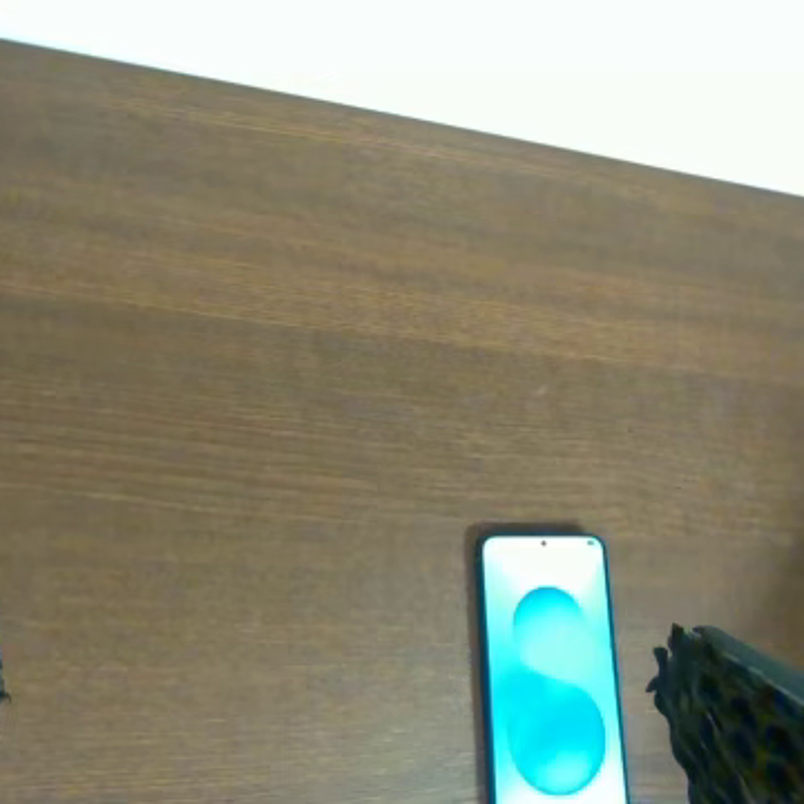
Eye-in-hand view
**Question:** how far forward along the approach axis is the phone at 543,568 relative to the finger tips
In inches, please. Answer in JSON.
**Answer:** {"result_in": 9.5}

